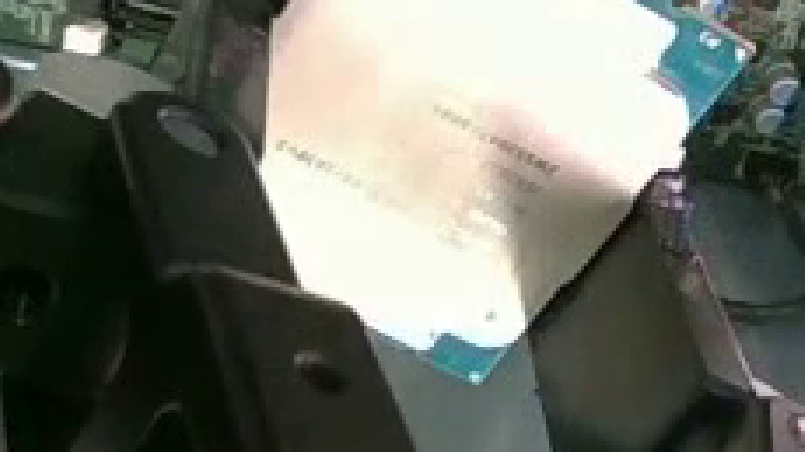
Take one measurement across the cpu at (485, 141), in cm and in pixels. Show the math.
True size ~ 4.3 cm
Opposite edges: (273, 18), (621, 220)
Size in pixels = sqrt((621 - 273)**2 + (220 - 18)**2) = 402 px
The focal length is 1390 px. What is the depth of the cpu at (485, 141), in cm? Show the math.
Distance from the camera = focal length * true size / size in pixels = 1390 * 4.3 / 402 = 14.9 cm
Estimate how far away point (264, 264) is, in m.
0.101
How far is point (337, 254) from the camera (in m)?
0.151
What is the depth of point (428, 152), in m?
0.145
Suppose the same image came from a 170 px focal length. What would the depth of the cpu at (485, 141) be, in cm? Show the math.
Distance from the camera = focal length * true size / size in pixels = 170 * 4.3 / 402 = 1.8 cm
